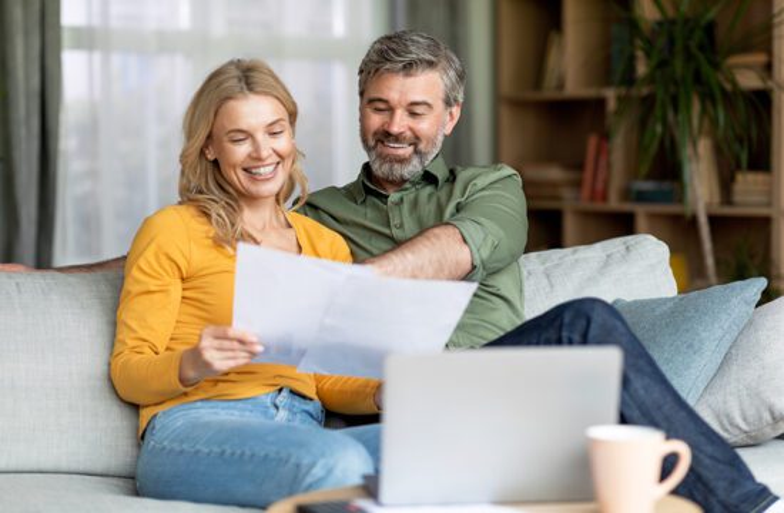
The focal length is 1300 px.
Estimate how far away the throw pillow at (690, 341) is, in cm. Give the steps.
Opposite edges: (612, 303), (758, 303)
Actual size ≈ 26.4 cm
Apparent size = 758 − 612 = 146 px
Distance = focal length × actual size ÷ apparent size = 1300 × 26.4 ÷ 146 = 235.1 cm
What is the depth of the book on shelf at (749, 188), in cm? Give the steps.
Opposite edges: (731, 188), (772, 188)
Actual size ≈ 13.9 cm
Apparent size = 772 − 731 = 41 px
Distance = focal length × actual size ÷ apparent size = 1300 × 13.9 ÷ 41 = 440.7 cm
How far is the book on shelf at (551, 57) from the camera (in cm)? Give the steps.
Opposite edges: (555, 30), (551, 91)
Actual size ≈ 25.1 cm
Apparent size = √((555 − 551)² + (91 − 30)²) = 61 px
Distance = focal length × actual size ÷ apparent size = 1300 × 25.1 ÷ 61 = 534.9 cm
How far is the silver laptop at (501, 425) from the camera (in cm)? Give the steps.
Opposite edges: (380, 426), (618, 420)
Actual size ≈ 27.0 cm
Apparent size = √((618 − 380)² + (426 − 420)²) = 238 px
Distance = focal length × actual size ÷ apparent size = 1300 × 27.0 ÷ 238 = 147.5 cm
